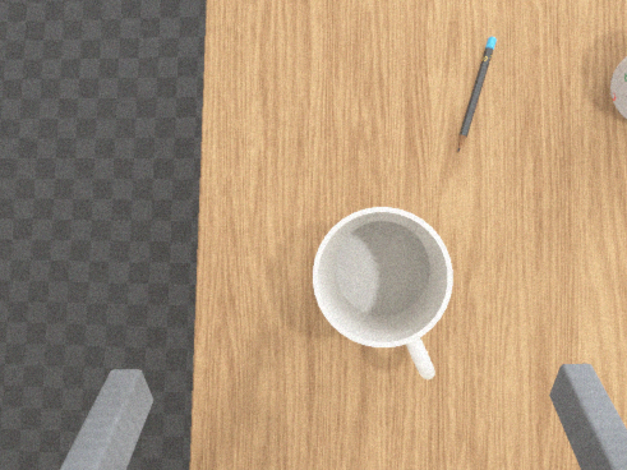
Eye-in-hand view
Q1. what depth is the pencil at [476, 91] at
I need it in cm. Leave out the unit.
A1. 36.2

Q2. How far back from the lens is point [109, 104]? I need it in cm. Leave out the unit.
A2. 115.8

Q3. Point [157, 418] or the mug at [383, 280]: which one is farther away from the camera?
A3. point [157, 418]

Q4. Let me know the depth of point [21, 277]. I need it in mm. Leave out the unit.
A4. 1182

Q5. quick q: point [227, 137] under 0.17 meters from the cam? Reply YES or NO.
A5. NO

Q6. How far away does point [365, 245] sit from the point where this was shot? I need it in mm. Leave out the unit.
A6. 376

